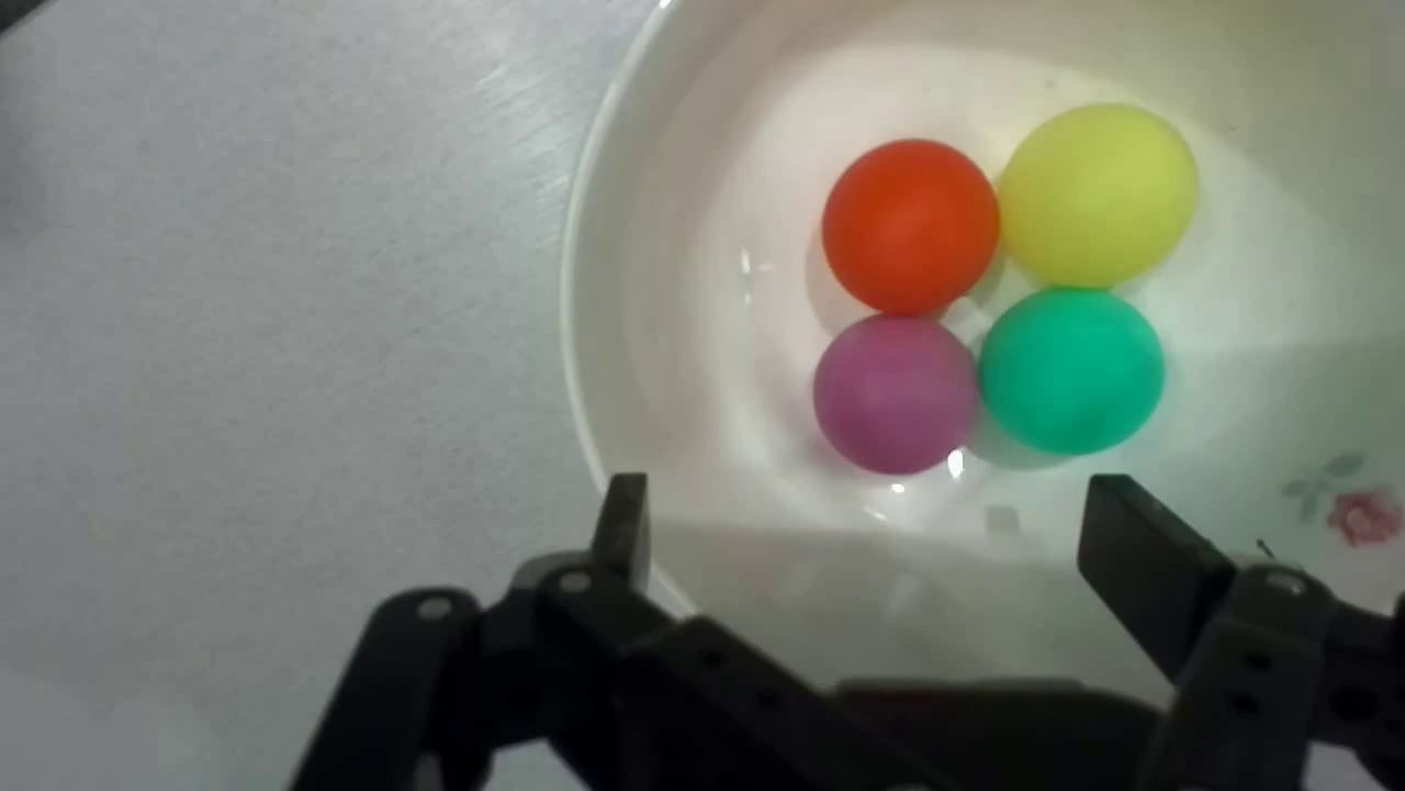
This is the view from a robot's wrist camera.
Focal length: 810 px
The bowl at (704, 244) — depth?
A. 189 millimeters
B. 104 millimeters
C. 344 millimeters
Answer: A.
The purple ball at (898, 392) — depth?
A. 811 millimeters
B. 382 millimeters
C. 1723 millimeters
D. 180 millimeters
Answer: D.
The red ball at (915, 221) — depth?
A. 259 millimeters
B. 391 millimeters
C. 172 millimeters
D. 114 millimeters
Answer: C.
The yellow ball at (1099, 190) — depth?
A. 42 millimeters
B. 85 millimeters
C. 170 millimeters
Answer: C.
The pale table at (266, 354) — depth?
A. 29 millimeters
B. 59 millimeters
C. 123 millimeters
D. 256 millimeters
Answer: D.
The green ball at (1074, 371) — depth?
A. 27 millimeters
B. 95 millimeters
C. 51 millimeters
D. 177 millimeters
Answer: D.
